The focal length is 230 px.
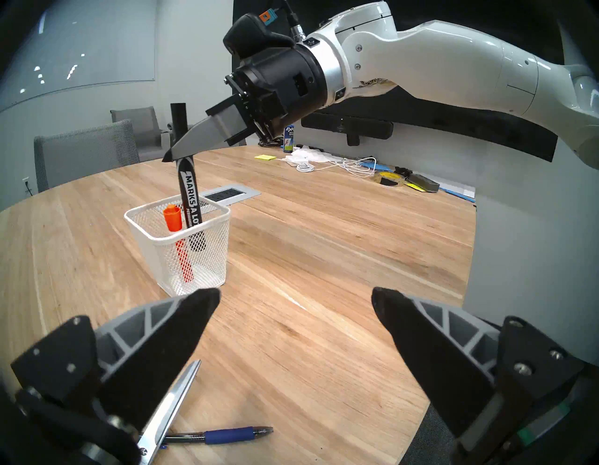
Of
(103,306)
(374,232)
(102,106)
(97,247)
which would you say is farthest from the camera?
(102,106)

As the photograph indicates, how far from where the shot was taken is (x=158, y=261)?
0.730 feet

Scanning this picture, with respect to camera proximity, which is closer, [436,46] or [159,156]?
[436,46]

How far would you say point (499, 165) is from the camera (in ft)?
2.722

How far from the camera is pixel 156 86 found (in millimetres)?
2079

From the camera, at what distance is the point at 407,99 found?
0.858 m

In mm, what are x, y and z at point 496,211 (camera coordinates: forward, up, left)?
(897, 87, -878)

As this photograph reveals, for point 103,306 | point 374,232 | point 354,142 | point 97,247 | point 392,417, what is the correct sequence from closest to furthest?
point 392,417 < point 103,306 < point 97,247 < point 374,232 < point 354,142

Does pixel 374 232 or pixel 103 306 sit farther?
pixel 374 232

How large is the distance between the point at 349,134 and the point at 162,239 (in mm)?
1087

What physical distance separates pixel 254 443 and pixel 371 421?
102 millimetres

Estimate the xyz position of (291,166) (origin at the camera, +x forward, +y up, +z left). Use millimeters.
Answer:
(925, 265, 26)

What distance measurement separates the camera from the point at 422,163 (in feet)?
3.348

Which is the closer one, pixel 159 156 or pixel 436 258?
pixel 436 258

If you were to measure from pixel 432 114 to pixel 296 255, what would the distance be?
0.853 meters

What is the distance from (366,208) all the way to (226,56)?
1601 mm

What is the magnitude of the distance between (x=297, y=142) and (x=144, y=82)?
1.924 metres

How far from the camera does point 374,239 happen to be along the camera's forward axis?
0.455 meters

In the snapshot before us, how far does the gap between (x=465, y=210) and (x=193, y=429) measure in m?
0.809

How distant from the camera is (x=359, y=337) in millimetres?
254

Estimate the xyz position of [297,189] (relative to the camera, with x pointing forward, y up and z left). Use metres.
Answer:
(0.686, 0.126, 0.000)

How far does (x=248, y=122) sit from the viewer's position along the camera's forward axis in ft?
0.691

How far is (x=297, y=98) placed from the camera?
0.214m
